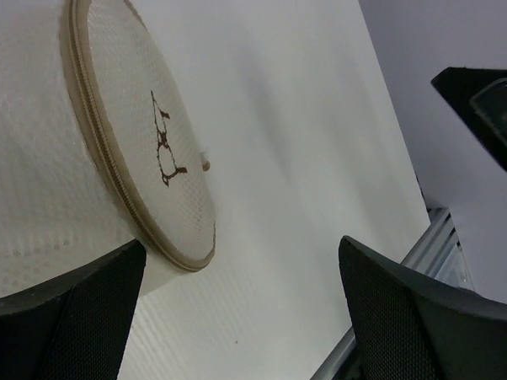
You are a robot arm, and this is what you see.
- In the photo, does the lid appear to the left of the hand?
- yes
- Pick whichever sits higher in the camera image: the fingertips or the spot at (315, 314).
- the fingertips
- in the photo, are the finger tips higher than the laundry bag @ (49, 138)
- no
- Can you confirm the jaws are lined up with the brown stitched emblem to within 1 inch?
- no
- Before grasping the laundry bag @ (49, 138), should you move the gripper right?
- no
